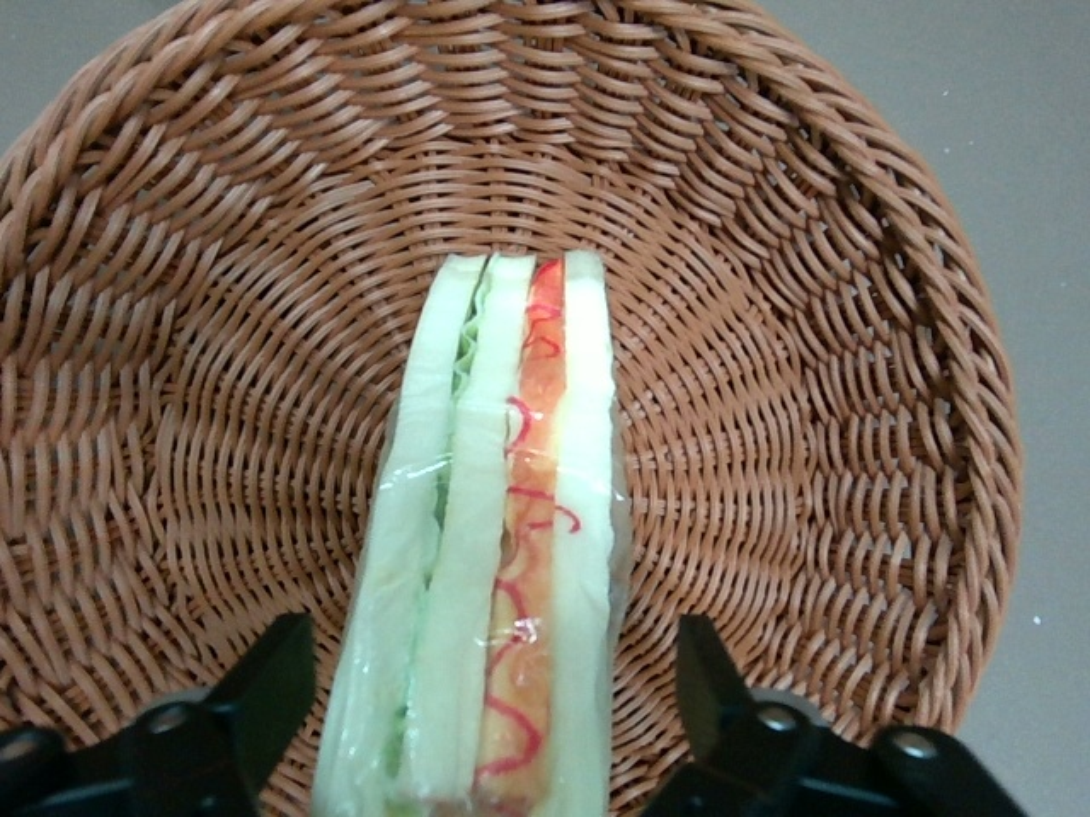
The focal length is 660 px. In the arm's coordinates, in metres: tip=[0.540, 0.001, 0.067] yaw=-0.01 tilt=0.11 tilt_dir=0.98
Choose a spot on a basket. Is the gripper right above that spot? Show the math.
Basket: at (235, 203)
Spot straight below the gripper: (500, 628)
Offset right in the image ≈ -0.077 m
Offset up in the image ≈ 0.114 m
Image right, in the arm's axes = (cos(yaw), sin(yaw)) = (cos(-0.01), sin(-0.01)) = (1.000, -0.010)
Image up, in the arm's axes = (-sin(yaw), cos(yaw)) = (0.010, 1.000)
Move = offset right * image right + offset up * image up = -0.077 * (1.000, -0.010) + 0.114 * (0.010, 1.000) = (-0.076, 0.115) m
Goal = tip + move = (0.540, 0.001) + (-0.076, 0.115) = (0.464, 0.116) m
Length of the move = sqrt((-0.076)^2 + 0.115^2) = 0.138 m
Lined up (within 0.02 m)? 0.138 >= 0.02, so no
